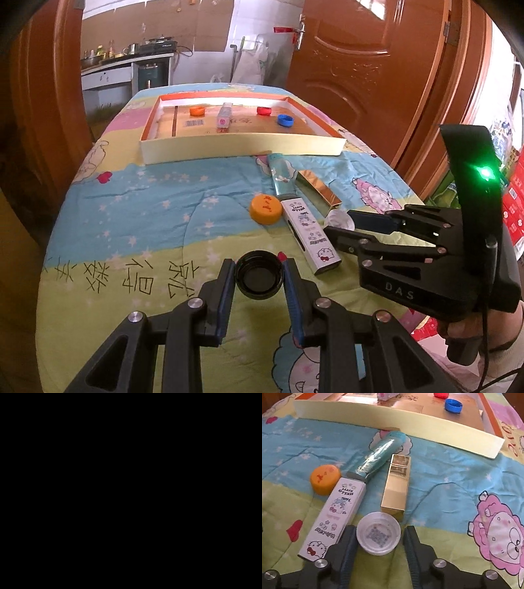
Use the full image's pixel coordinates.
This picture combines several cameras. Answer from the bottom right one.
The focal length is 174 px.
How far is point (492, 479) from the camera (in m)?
0.16
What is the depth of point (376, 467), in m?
0.16
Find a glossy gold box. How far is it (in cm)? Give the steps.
Pixel: (396, 487)
Edges: (385, 483), (408, 488)
Size in pixels = √((408 − 385)² + (488 − 483)²) = 24 px
Actual size ≈ 1.8 cm
Depth = focal length × actual size ÷ size in pixels = 174 × 1.8 ÷ 24 = 13.0 cm
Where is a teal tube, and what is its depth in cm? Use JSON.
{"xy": [383, 455], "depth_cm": 16.9}
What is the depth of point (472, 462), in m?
0.18
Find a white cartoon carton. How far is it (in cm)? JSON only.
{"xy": [336, 516], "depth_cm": 12.5}
